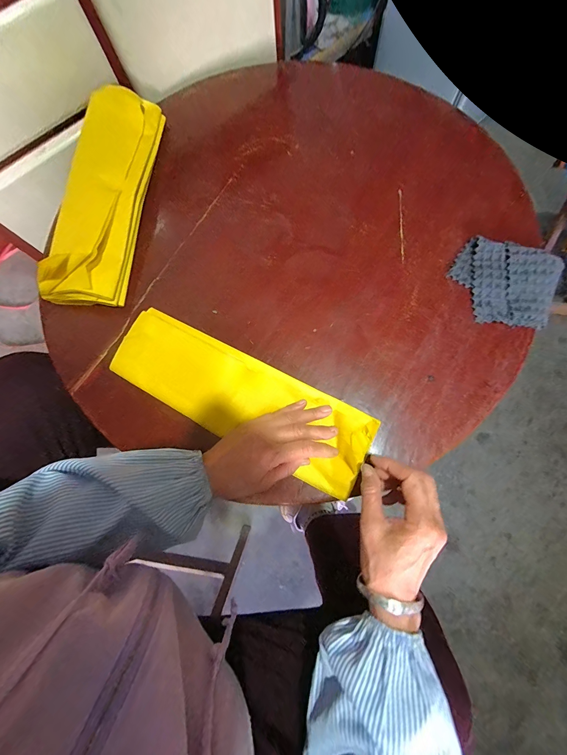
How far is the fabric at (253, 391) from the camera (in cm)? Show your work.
Opposite edges: (122, 341), (364, 462)
Real span ≈ 34.8 cm
Span in pixels = √((364 − 122)² + (462 − 341)²) = 271 px
Focal length ≈ 280 px
Depth = focal length × real span ÷ span in pixels = 280 × 34.8 ÷ 271 = 36.0 cm
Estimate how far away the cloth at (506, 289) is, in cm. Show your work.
Opposite edges: (448, 272), (555, 295)
Real span ≈ 15.2 cm
Span in pixels = √((555 − 448)² + (295 − 272)²) = 109 px
Depth = focal length × real span ÷ span in pixels = 280 × 15.2 ÷ 109 = 39.0 cm
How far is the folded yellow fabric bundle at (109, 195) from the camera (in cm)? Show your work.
Opposite edges: (126, 87), (77, 305)
Real span ≈ 34.1 cm
Span in pixels = √((126 − 77)² + (305 − 87)²) = 223 px
Depth = focal length × real span ÷ span in pixels = 280 × 34.1 ÷ 223 = 42.8 cm
